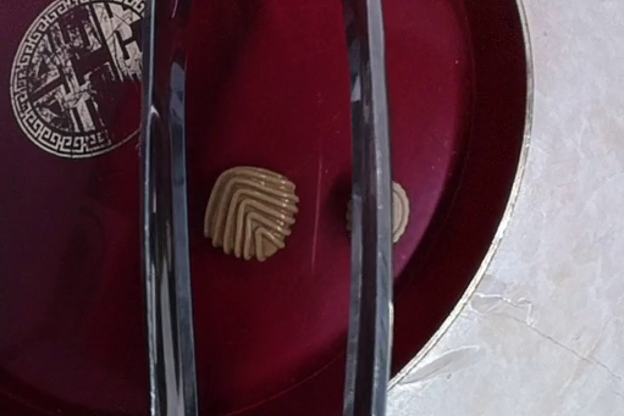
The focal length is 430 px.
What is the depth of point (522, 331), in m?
0.150
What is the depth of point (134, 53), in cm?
14.0
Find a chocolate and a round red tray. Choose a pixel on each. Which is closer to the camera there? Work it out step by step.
Chocolate: pixel (252, 208), depth: about 13.2 cm
Round red tray: pixel (7, 305), depth: about 15.7 cm
Comparison: 13.2 < 15.7
Answer: chocolate
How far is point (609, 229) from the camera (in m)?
0.143
